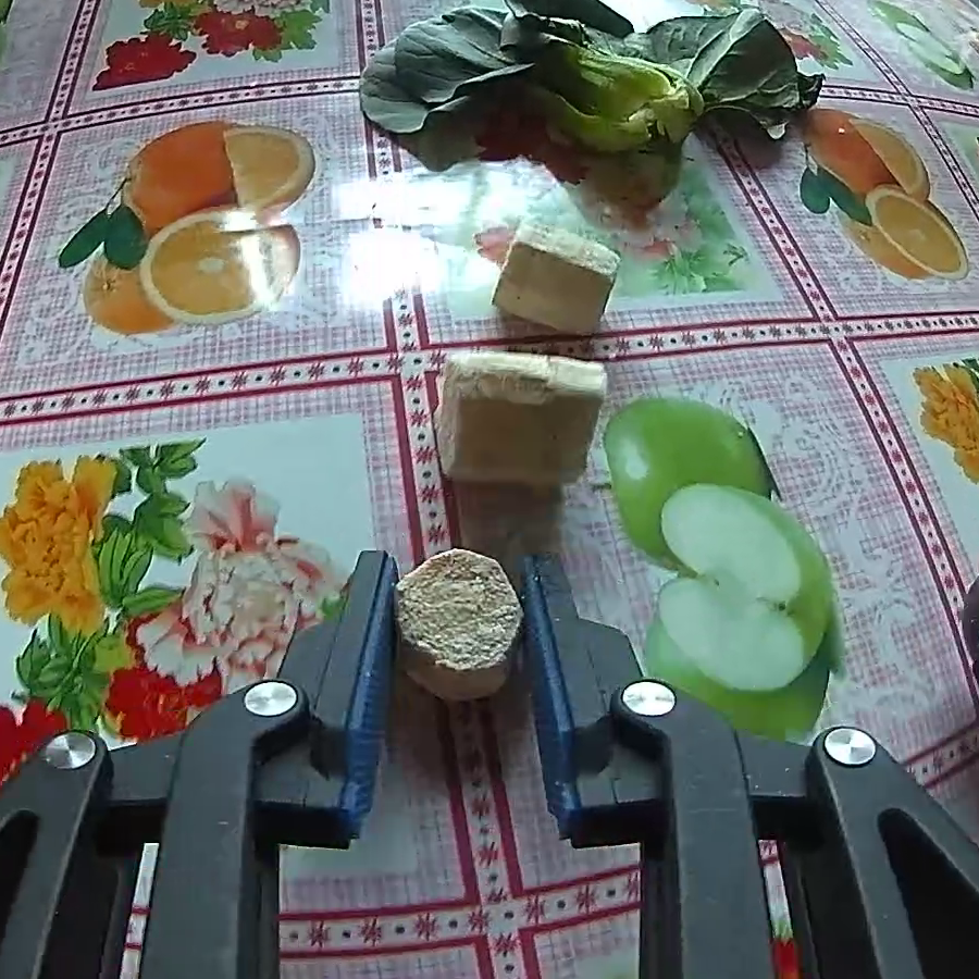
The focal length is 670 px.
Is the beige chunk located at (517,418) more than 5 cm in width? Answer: no
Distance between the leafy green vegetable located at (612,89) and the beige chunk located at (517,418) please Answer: 12.7 cm
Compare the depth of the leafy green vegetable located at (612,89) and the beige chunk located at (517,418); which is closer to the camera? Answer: the beige chunk
